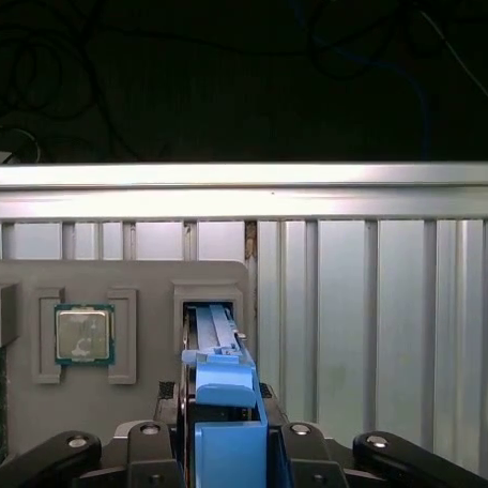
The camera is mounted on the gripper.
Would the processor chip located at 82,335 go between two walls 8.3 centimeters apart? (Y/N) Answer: Y
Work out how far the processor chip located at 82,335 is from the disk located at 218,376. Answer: Somewhere around 14.8 centimeters.
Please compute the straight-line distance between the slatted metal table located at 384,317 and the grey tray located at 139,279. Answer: Looks like 16.5 centimeters.
